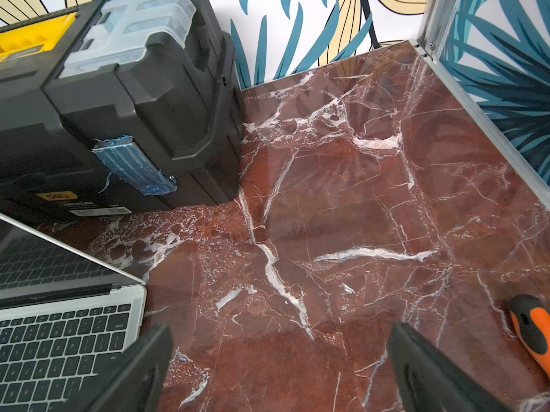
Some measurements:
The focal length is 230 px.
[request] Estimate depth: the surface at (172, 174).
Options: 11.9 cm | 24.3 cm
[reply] 24.3 cm
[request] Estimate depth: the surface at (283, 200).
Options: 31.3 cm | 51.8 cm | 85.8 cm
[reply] 31.3 cm
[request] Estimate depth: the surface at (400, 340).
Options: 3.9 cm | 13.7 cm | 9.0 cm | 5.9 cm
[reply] 9.0 cm
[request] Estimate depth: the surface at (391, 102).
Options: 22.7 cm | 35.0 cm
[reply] 35.0 cm
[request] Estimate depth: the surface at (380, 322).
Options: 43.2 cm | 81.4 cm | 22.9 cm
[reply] 22.9 cm
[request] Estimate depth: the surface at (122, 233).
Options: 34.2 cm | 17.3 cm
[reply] 34.2 cm
